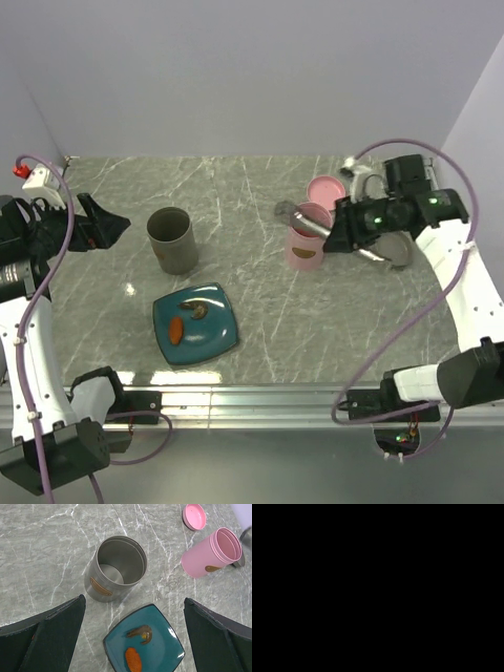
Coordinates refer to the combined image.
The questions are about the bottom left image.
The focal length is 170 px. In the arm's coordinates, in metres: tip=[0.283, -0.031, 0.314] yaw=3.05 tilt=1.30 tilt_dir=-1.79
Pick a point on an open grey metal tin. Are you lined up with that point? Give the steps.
Open grey metal tin: pixel (117, 567)
Where the gripper would land if lowered vertically: (85, 631)
Gap right in the picture ~ 0.057 m
Gap up in the picture ~ 0.167 m
Picture right, in the arm's axes = (cos(yaw), sin(yaw)) = (cos(3.05), sin(3.05)) = (-0.996, 0.091)
Picture up, in the arm's axes = (-sin(yaw), cos(yaw)) = (-0.091, -0.996)
Move = gap right * picture right + gap up * picture up = 0.057 * (-0.996, 0.091) + 0.167 * (-0.091, -0.996) = (-0.072, -0.161) m
Target = tip + move = (0.283, -0.031) + (-0.072, -0.161) = (0.211, -0.192) m
Distance to move = sqrt((-0.072)**2 + (-0.161)**2) = 0.176 m
Lined up (within 0.02 m)? 0.176 >= 0.02, so no
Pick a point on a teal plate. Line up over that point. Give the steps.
Teal plate: pixel (170, 647)
Where the gripper would land if lowered vertically: (85, 631)
Gap right in the picture ~ 0.223 m
Gap up in the picture ~ -0.032 m
Picture right, in the arm's axes = (cos(yaw), sin(yaw)) = (cos(3.05), sin(3.05)) = (-0.996, 0.091)
Picture up, in the arm's axes = (-sin(yaw), cos(yaw)) = (-0.091, -0.996)
Move = gap right * picture right + gap up * picture up = 0.223 * (-0.996, 0.091) + (-0.032) * (-0.091, -0.996) = (-0.219, 0.052) m
Target = tip + move = (0.283, -0.031) + (-0.219, 0.052) = (0.064, 0.021) m
Distance to move = sqrt((-0.219)**2 + 0.052**2) = 0.225 m
Already lined up (within 0.02 m)? 0.225 >= 0.02, so no
